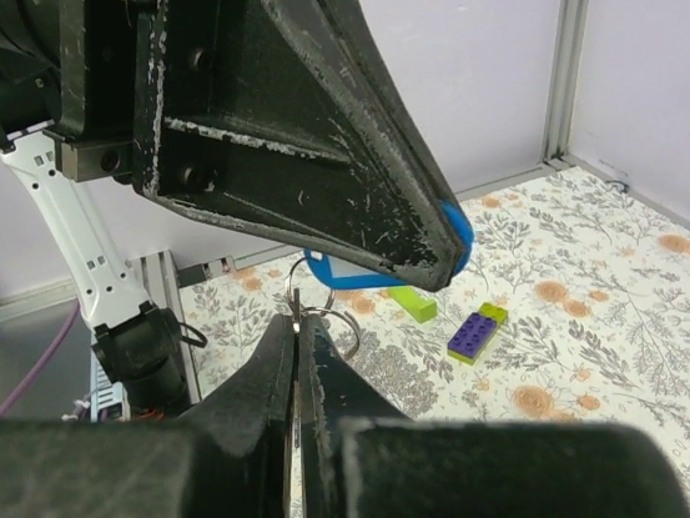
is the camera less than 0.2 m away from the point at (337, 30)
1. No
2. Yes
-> 2
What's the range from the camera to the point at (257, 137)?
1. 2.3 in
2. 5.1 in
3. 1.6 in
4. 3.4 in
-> 2
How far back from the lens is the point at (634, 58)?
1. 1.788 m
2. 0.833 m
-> 2
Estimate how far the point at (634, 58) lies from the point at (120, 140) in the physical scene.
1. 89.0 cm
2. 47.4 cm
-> 1
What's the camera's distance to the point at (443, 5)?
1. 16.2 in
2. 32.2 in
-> 2
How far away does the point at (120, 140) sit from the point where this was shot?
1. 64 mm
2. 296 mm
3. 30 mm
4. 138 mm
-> 4
